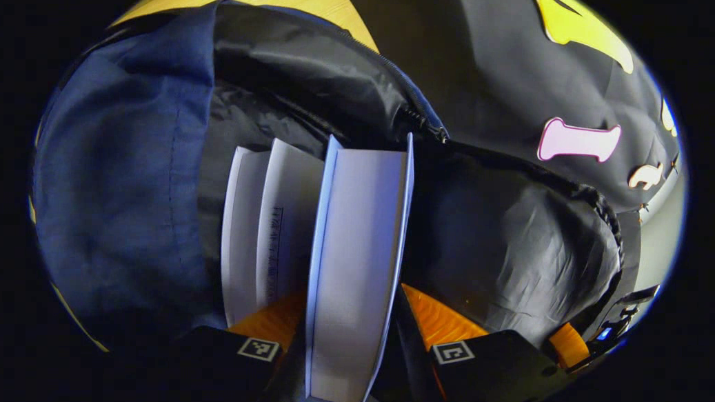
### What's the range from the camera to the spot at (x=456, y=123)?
46.3 cm

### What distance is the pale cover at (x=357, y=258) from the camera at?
8.4 cm

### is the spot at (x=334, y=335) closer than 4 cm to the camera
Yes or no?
no

